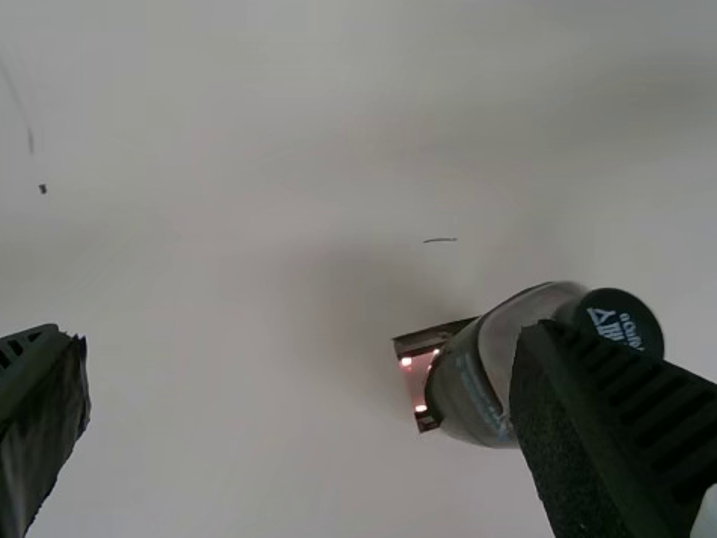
Along the camera's viewing axis, the spot at pixel (437, 222) is 40.2 centimeters out.
Along the camera's viewing axis, the spot at pixel (639, 345) is 21.7 centimeters out.
Along the camera's viewing axis, the spot at pixel (89, 302) is 35.1 centimeters out.
Along the camera's viewing axis, the spot at pixel (161, 505) is 32.3 centimeters out.
Along the camera's viewing axis, the spot at pixel (372, 71) is 43.0 centimeters out.
Along the camera's viewing axis, the spot at pixel (707, 427) is 8.1 centimeters out.
Along the camera's viewing axis, the spot at pixel (306, 202) is 39.2 centimeters out.
